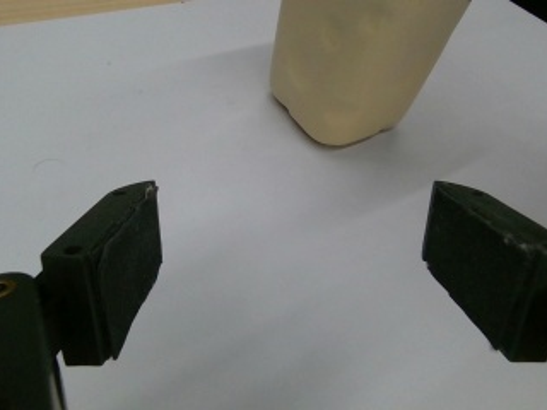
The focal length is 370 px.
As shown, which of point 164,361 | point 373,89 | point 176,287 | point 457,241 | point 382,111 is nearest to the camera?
point 457,241

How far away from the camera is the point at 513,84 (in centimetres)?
34.6

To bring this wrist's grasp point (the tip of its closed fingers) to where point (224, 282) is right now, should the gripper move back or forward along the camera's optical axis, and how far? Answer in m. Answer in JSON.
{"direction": "forward", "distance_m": 0.078}

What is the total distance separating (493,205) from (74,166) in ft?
0.69

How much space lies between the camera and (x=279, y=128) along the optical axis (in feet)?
0.85

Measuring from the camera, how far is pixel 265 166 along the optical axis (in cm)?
23.6

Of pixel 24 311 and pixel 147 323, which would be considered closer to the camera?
pixel 24 311

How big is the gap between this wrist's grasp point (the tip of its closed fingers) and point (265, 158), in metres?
0.14

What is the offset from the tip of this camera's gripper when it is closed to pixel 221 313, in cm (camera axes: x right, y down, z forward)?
(-2.9, 5.6, 6.9)

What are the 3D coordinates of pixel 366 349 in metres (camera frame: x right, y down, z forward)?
(0.045, 0.069, 0.178)

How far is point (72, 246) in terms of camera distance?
0.07 meters

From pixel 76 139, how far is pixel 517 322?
9.26 inches

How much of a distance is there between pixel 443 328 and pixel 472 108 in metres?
0.21

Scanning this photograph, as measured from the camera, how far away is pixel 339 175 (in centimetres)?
24.3

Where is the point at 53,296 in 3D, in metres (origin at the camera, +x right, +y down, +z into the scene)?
(-0.042, 0.017, 0.070)

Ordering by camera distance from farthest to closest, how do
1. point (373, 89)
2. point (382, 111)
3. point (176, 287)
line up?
point (382, 111)
point (373, 89)
point (176, 287)

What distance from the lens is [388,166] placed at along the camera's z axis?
254 millimetres

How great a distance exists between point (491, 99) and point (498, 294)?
1.001ft

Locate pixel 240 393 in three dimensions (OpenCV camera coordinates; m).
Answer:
(-0.014, 0.081, 0.158)

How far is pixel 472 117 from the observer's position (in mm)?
305

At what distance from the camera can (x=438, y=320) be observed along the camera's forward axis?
193 mm

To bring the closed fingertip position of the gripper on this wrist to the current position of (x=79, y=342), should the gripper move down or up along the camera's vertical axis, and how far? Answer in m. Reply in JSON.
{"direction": "down", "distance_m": 0.032}

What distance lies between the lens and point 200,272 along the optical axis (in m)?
0.19

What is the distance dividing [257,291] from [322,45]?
0.14 m

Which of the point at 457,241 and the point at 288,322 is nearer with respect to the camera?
the point at 457,241
